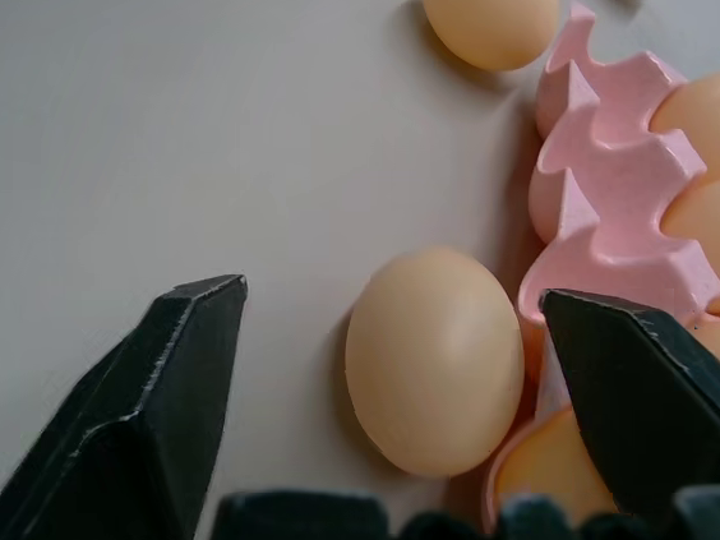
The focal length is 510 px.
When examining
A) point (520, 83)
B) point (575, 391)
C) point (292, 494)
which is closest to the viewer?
point (292, 494)

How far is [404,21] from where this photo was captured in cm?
17.2

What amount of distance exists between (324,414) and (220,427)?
0.036 metres

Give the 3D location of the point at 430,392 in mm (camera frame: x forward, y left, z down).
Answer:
(97, -14, 23)

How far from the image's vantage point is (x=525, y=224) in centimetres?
16.7

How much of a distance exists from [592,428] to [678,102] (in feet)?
0.483

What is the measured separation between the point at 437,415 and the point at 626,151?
0.383 feet

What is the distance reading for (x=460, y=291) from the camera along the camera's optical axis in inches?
4.19

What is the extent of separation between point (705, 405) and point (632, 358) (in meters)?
0.012

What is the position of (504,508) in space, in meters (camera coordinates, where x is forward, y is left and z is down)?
(0.055, -0.016, 0.026)

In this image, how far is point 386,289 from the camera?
0.108 metres

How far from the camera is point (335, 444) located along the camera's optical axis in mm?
113

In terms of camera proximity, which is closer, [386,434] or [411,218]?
[386,434]

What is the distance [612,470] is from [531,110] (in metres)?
0.147

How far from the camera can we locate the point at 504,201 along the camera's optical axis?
167 mm

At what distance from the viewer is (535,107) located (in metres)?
0.190

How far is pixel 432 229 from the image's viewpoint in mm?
149

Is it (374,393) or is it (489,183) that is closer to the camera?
(374,393)

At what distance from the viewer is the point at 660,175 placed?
0.518 ft

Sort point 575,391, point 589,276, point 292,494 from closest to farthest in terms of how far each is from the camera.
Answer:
point 292,494 → point 575,391 → point 589,276

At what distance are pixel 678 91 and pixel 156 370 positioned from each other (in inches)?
7.75

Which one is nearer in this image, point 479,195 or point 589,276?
point 589,276

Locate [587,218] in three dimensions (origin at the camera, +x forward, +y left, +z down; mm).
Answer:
(127, -57, -13)
